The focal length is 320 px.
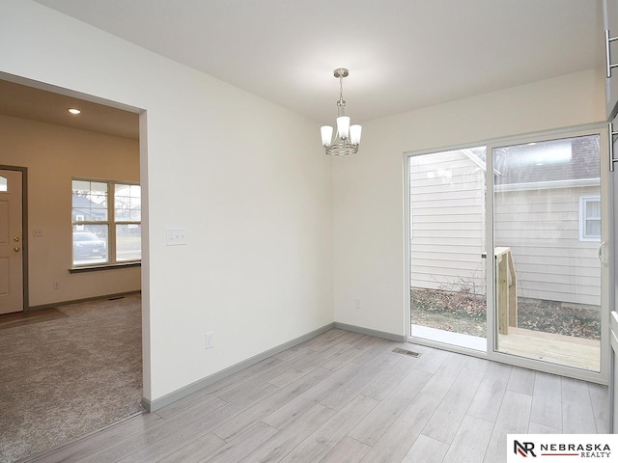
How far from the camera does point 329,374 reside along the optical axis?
301 cm

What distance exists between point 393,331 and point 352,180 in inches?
77.1

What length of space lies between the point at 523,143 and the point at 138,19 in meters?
3.43

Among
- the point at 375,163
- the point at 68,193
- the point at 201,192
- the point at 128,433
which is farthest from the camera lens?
the point at 68,193

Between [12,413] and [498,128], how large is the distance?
480 centimetres

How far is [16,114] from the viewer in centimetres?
474

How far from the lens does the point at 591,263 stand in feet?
9.39

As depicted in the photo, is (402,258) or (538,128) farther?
(402,258)

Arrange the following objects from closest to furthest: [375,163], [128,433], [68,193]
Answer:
[128,433]
[375,163]
[68,193]

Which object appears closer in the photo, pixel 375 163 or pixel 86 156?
pixel 375 163

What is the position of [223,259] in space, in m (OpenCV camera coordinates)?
(-0.80, 0.27, 2.98)

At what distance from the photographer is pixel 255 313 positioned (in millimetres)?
3305

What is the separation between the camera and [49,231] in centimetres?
525

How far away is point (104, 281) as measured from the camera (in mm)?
5941

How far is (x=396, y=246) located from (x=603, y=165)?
1985mm

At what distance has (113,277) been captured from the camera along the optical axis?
6.06 meters

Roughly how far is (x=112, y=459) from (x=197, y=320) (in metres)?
1.05

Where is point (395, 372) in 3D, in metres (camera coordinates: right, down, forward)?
(0.82, 1.34, 3.04)

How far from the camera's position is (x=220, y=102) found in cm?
295

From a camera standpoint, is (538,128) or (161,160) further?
(538,128)

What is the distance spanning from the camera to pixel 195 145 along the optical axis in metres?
2.73

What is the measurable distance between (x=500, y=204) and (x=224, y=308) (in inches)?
117

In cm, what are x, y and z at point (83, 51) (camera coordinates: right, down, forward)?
(-148, -118, 211)
